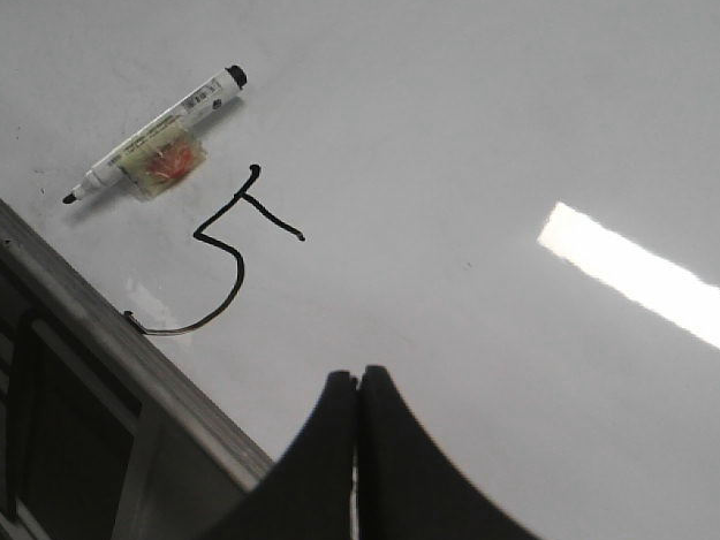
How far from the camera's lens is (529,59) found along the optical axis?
34.0 cm

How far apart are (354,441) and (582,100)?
29.5cm

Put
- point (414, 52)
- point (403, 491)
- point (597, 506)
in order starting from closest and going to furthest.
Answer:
point (403, 491) < point (597, 506) < point (414, 52)

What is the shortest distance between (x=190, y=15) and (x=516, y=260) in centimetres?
29.9

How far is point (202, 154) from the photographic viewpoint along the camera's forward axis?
0.365m

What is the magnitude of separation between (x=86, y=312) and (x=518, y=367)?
0.241 metres

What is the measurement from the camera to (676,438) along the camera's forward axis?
25.8 cm

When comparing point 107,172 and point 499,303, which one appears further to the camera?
point 107,172

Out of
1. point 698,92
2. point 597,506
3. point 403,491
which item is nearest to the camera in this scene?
point 403,491

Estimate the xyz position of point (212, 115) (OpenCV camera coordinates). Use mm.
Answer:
(-99, -104, 379)

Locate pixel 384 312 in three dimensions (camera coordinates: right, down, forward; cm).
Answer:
(1.3, 2.3, 30.8)

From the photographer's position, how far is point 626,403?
0.876ft

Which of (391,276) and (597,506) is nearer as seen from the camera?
(597,506)

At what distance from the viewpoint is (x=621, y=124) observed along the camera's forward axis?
313 mm

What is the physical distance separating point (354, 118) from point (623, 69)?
16.0cm

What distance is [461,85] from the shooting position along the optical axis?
1.130ft

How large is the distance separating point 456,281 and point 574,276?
60mm

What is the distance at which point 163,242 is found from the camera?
351 millimetres

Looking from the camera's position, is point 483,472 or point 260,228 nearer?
point 483,472

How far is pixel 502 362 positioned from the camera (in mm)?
285

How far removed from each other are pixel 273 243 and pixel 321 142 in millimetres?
72

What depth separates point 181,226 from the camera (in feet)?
1.157

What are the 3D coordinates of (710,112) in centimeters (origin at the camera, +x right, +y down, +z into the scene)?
(18.9, -8.5, 30.4)
